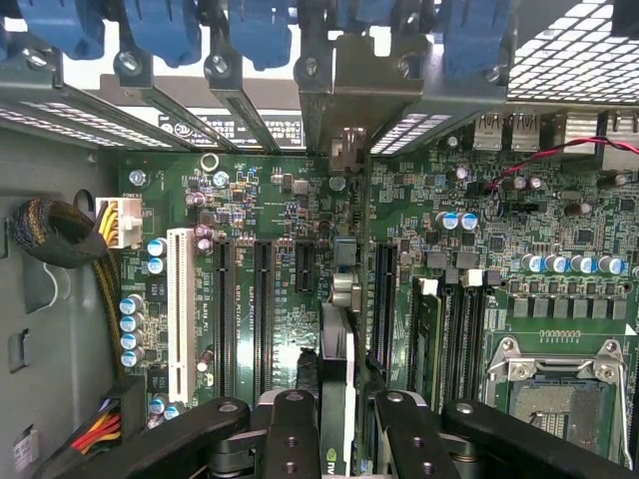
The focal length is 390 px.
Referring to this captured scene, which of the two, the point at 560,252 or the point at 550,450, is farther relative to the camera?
the point at 560,252

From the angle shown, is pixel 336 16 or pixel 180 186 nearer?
pixel 336 16

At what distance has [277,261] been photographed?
201 mm

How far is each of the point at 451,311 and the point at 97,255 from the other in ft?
0.549

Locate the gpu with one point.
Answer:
(337, 339)

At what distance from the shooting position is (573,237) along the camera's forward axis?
0.202 meters

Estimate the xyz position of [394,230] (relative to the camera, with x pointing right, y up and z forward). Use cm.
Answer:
(3.9, 0.7, 20.0)

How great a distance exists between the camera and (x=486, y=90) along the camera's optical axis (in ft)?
0.290

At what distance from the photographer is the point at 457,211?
20.0 centimetres

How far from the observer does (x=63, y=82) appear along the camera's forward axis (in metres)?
0.090

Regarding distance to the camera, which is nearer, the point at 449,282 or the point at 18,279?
the point at 18,279

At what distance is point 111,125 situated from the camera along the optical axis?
0.438 ft

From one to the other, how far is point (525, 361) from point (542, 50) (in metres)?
0.159

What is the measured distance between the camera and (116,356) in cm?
19.9

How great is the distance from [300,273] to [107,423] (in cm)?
11.2

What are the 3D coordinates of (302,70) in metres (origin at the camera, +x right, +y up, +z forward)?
(-0.004, 0.039, 0.088)

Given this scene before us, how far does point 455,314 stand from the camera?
0.203 m
